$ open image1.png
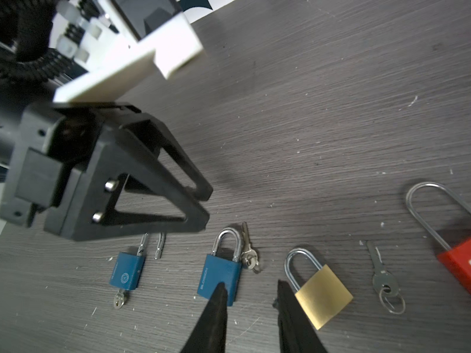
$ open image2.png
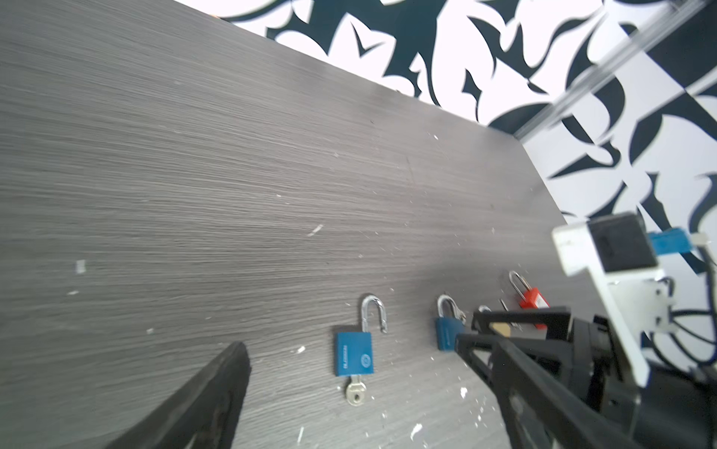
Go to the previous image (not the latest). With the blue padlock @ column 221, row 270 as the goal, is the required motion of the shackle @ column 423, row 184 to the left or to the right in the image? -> left
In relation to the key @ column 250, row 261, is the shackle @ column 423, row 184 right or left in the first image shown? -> right
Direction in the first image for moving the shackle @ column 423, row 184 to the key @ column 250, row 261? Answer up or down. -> down
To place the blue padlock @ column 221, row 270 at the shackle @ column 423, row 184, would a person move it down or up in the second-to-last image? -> up
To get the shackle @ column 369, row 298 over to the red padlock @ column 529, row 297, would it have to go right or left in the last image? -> right
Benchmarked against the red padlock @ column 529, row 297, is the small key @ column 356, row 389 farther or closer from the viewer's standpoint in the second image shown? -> closer
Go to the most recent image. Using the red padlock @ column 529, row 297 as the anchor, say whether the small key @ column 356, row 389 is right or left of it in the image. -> left
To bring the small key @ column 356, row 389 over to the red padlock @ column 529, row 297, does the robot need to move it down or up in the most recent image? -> up
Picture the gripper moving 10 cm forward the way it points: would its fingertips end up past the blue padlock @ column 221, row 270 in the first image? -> yes
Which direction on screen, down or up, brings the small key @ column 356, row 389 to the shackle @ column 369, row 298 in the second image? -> up
